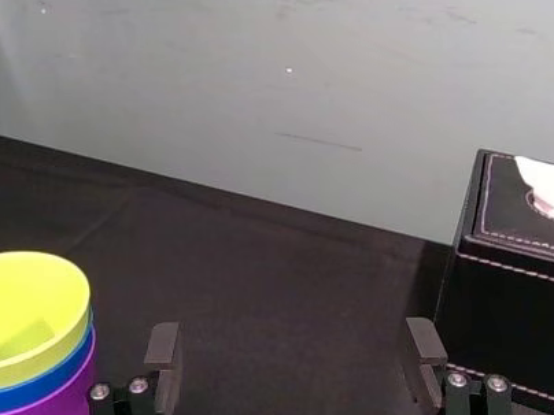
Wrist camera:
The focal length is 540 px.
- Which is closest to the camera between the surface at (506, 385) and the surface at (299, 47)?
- Of the surface at (506, 385) and the surface at (299, 47), the camera is closer to the surface at (506, 385).
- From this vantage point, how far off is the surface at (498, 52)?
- In camera coordinates, the surface at (498, 52) has a depth of 59.8 cm.
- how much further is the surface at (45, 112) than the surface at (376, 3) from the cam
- The distance from the camera to the surface at (45, 112) minus the distance to the surface at (376, 3) comes out to 27.5 cm.
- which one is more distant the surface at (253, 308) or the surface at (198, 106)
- As for the surface at (253, 308) and the surface at (198, 106), the farther away is the surface at (198, 106).
